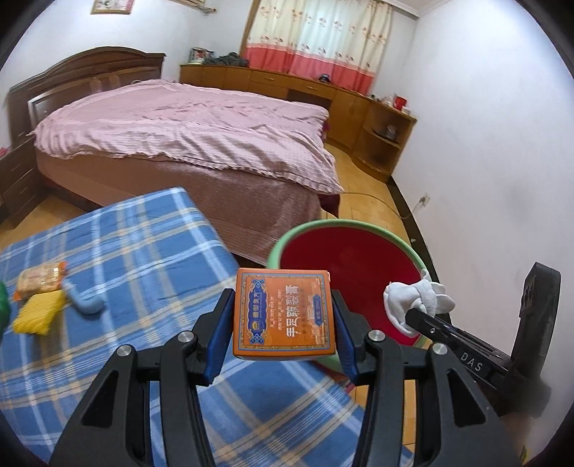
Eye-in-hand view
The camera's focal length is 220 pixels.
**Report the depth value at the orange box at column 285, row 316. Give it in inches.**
3.9

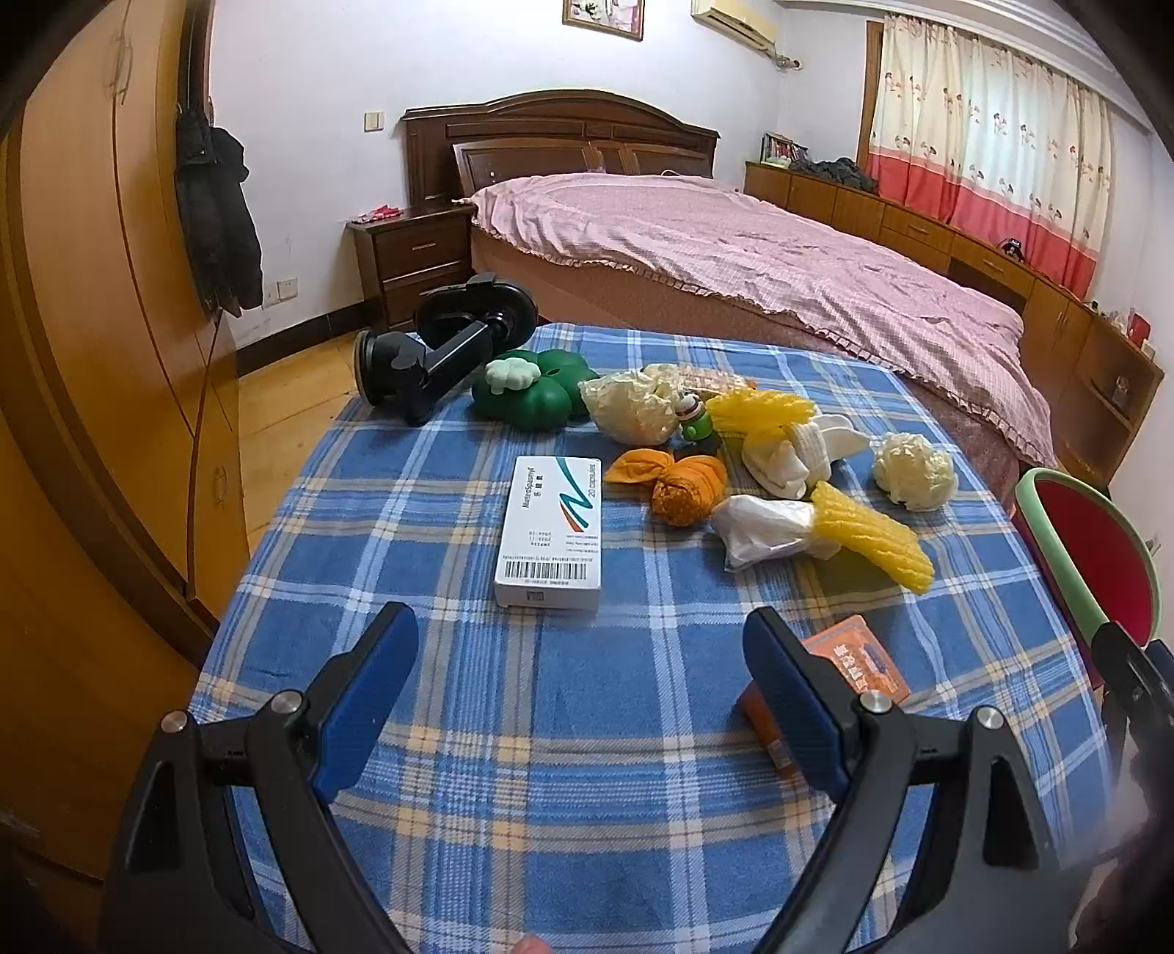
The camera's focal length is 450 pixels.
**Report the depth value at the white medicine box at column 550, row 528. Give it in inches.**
8.8

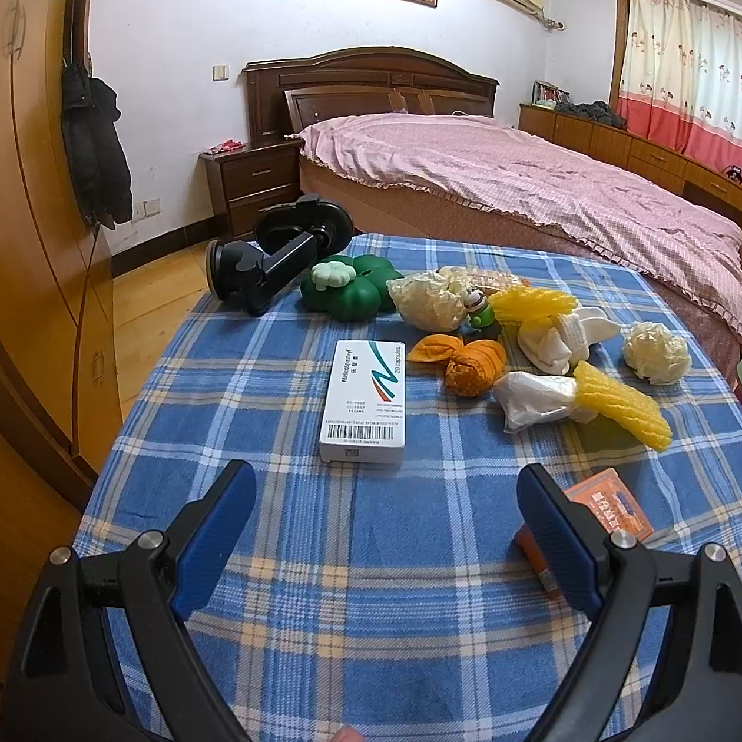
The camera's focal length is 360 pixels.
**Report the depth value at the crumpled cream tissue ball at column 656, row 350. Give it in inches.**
9.4

